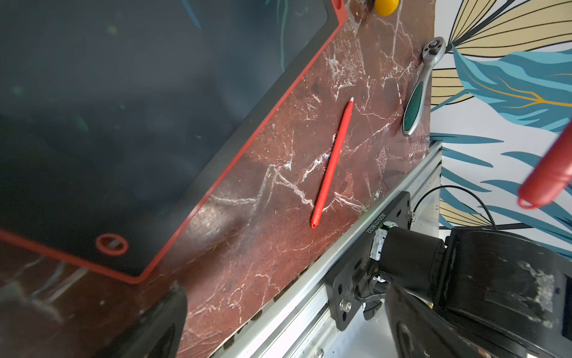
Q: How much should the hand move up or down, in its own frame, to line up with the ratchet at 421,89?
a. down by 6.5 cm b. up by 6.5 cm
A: b
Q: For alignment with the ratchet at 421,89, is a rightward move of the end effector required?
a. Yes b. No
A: a
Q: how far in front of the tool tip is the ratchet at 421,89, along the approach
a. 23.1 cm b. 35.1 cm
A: a
